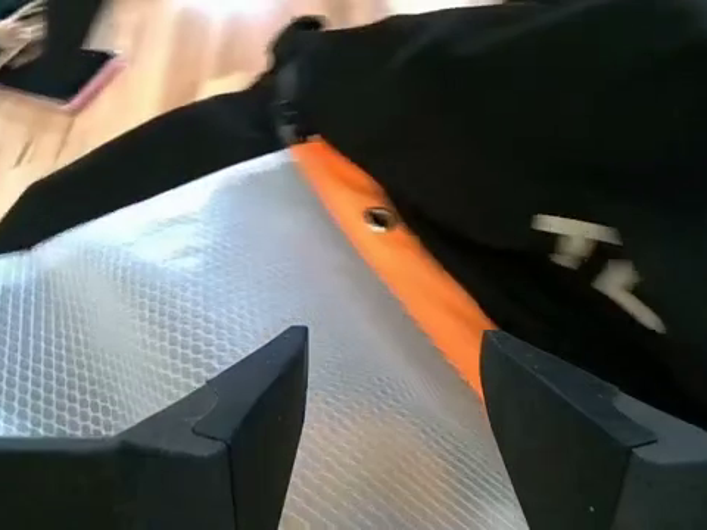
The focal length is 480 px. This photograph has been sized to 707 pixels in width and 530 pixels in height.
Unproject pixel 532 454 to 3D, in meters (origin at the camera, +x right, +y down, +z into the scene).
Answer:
(0.032, 0.034, 0.084)

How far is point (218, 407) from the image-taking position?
6.8 cm

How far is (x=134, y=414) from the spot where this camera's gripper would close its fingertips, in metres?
0.093

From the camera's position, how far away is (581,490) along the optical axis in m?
0.071

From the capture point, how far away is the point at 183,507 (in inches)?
1.97

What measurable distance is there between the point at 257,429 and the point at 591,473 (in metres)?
0.049

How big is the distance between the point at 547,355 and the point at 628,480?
0.095ft

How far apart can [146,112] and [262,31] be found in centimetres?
12.3

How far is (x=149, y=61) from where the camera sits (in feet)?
1.462

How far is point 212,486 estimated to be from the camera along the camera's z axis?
0.058 m

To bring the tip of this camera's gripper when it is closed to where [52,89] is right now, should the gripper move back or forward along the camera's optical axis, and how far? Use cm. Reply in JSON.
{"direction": "forward", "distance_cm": 34.5}

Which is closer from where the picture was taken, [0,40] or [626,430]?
[626,430]

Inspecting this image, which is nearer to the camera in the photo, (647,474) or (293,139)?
(647,474)

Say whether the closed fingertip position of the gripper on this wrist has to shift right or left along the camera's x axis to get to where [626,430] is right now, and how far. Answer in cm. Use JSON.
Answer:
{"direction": "right", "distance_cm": 2.5}

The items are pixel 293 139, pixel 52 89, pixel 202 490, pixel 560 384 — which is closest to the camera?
pixel 202 490

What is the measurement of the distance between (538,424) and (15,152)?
0.499 meters

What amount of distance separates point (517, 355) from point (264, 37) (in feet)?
1.323

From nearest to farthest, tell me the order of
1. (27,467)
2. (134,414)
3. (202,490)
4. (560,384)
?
(27,467) < (202,490) < (560,384) < (134,414)

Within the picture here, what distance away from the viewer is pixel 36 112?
454 millimetres

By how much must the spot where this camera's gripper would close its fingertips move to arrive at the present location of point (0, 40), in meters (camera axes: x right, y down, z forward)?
(-0.393, -0.264, 0.405)

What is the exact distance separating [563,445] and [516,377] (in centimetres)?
1.7

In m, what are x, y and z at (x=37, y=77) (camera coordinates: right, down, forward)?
(-0.315, -0.187, 0.472)

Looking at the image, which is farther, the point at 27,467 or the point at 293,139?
the point at 293,139

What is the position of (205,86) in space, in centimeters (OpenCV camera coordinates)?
(-12.4, -15.0, 39.9)

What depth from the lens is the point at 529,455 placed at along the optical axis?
85mm

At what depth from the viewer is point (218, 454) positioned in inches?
2.29

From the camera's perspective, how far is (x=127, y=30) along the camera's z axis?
1.609 ft
